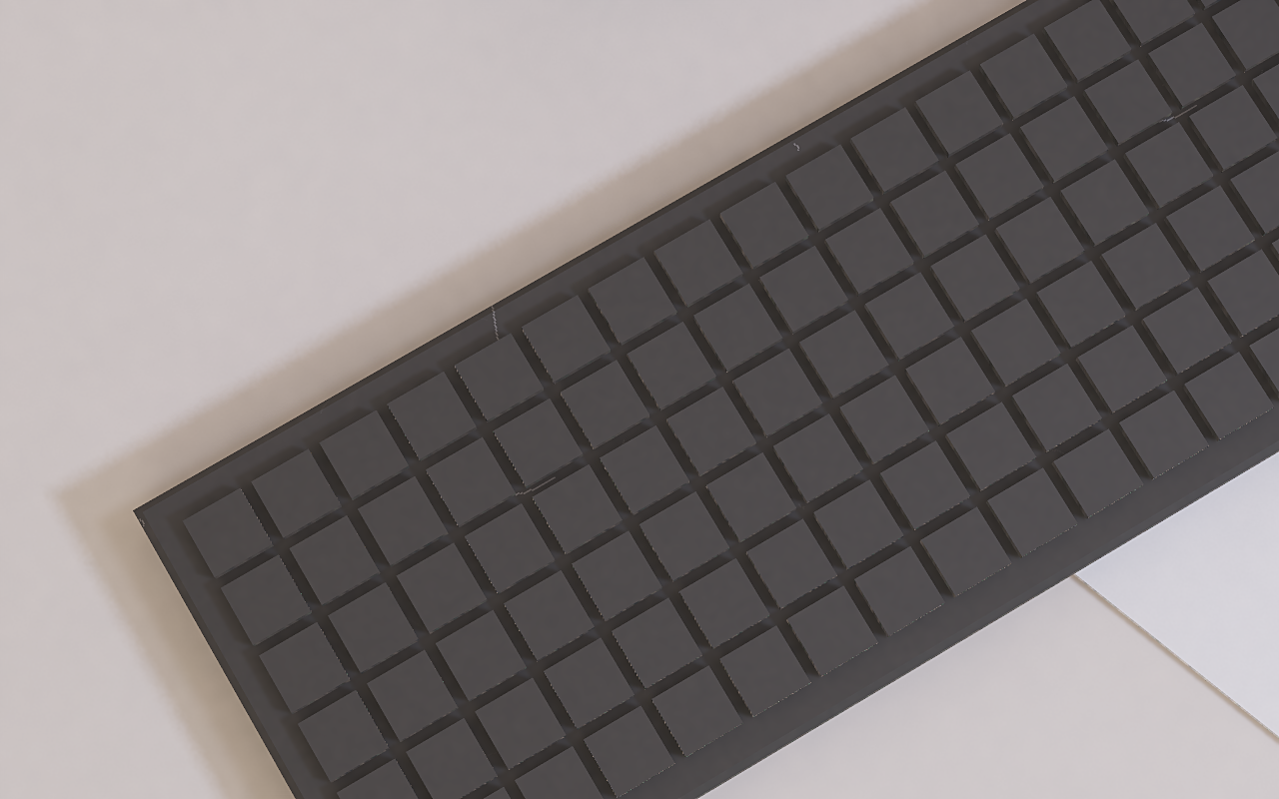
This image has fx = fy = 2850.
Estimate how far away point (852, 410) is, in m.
0.70
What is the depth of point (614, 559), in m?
0.69
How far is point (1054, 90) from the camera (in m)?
0.71
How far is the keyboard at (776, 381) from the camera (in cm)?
70.3
